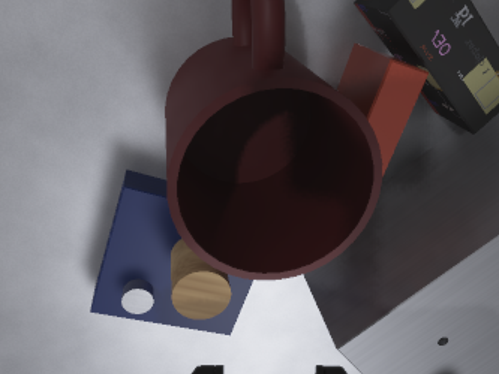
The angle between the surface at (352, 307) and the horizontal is 90°.
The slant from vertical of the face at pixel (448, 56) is 90°.
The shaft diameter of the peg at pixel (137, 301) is 1.4 cm.
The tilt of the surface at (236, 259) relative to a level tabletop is 90°.
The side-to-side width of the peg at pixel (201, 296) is 2.5 cm.
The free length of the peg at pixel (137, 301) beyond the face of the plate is 0.8 cm.
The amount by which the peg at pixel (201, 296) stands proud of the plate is 3.2 cm.
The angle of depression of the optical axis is 65°.
